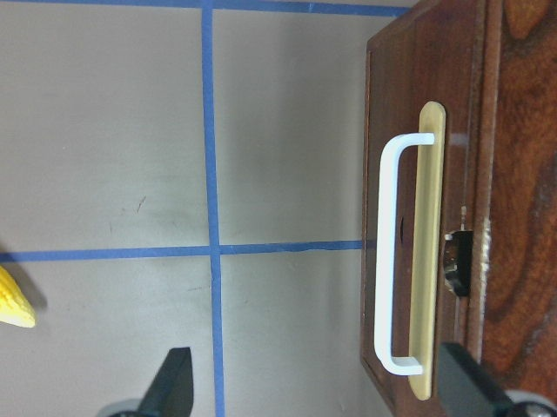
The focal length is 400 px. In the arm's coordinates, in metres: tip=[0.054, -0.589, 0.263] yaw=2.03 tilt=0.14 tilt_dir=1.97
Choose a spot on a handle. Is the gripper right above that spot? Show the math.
Handle: at (405, 365)
Spot straight below the gripper: (260, 234)
Gap right in the picture ~ 0.088 m
Gap up in the picture ~ -0.067 m
Picture right, in the arm's axes = (cos(yaw), sin(yaw)) = (cos(2.03), sin(2.03)) = (-0.443, 0.896)
Picture up, in the arm's axes = (-sin(yaw), cos(yaw)) = (-0.896, -0.443)
Move = gap right * picture right + gap up * picture up = 0.088 * (-0.443, 0.896) + (-0.067) * (-0.896, -0.443) = (0.021, 0.109) m
Target = tip + move = (0.054, -0.589) + (0.021, 0.109) = (0.075, -0.480) m
Length of the move = sqrt(0.021**2 + 0.109**2) = 0.111 m
Lined up (within 0.02 m)? 0.111 >= 0.02, so no
